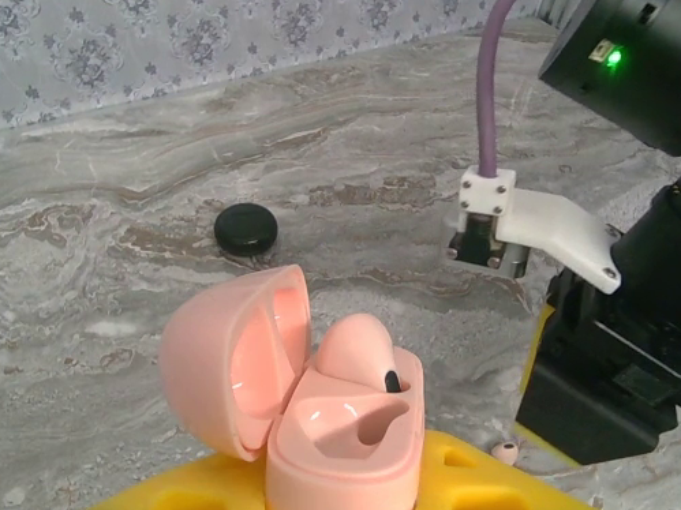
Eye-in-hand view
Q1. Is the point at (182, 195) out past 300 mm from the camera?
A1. yes

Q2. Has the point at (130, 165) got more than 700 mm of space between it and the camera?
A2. no

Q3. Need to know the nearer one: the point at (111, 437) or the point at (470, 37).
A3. Closer: the point at (111, 437)

